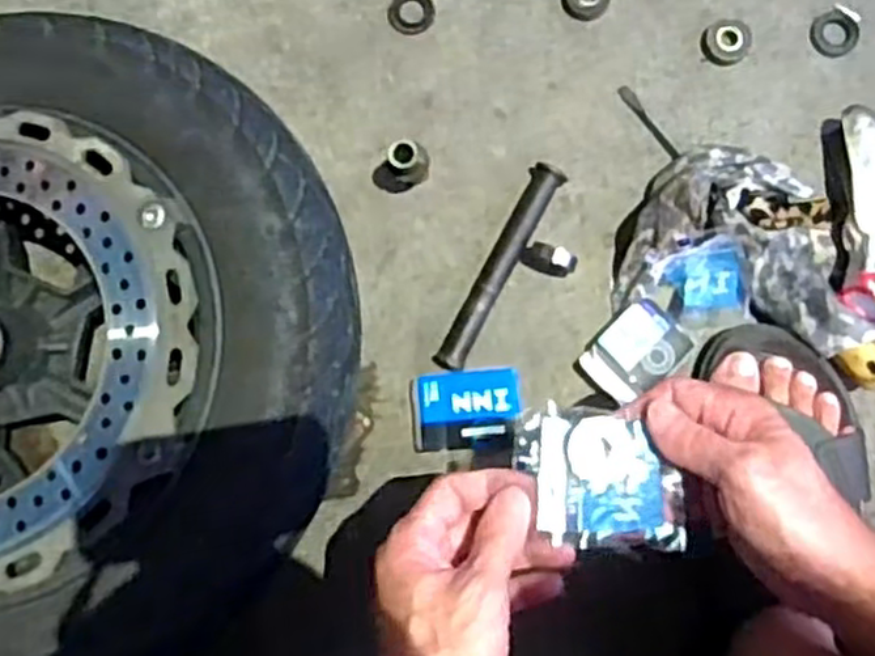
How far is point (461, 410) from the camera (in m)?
0.567
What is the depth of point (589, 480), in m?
0.446
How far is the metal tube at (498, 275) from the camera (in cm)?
59.2
